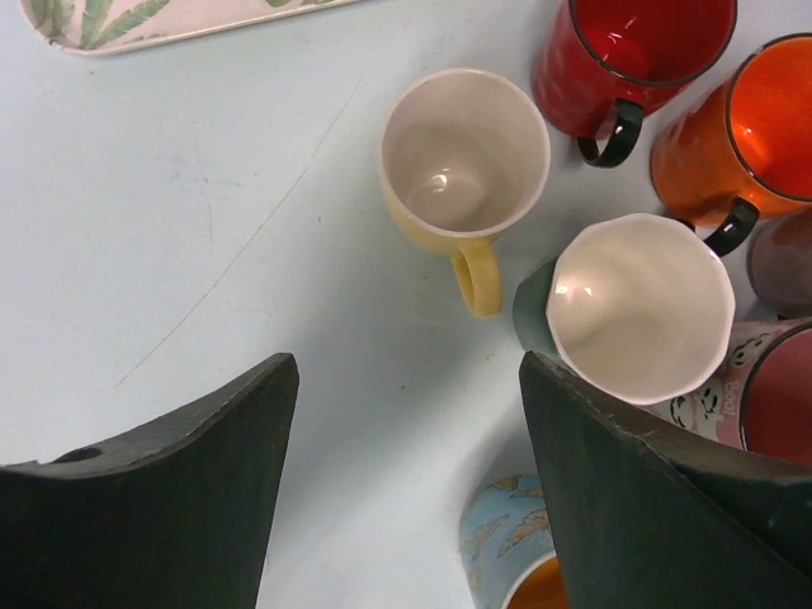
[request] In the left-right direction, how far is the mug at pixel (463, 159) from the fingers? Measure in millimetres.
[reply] right by 34 millimetres
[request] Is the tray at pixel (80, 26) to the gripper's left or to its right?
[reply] left
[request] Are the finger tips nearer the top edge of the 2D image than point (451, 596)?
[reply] yes
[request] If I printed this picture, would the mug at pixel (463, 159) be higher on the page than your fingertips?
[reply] yes
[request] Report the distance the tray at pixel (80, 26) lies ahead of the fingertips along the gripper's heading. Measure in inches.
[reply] 10.6 inches
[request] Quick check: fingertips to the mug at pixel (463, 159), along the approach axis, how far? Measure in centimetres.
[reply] 18.6 centimetres
